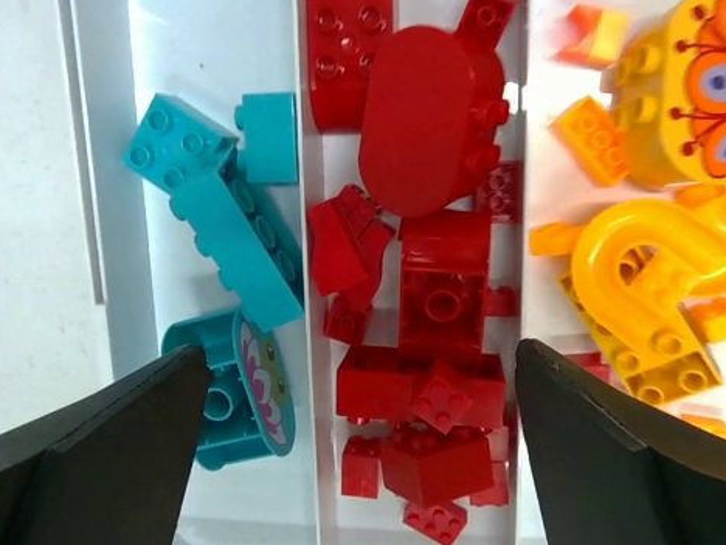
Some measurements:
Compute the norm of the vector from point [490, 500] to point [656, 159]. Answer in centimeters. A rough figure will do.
15 cm

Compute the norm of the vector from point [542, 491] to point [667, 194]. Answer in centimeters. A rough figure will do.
15 cm

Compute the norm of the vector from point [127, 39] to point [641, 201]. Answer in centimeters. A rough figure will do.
21 cm

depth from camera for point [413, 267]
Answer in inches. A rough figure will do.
9 in

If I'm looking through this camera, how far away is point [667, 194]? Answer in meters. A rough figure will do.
0.23 m

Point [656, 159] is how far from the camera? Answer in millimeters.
197 mm

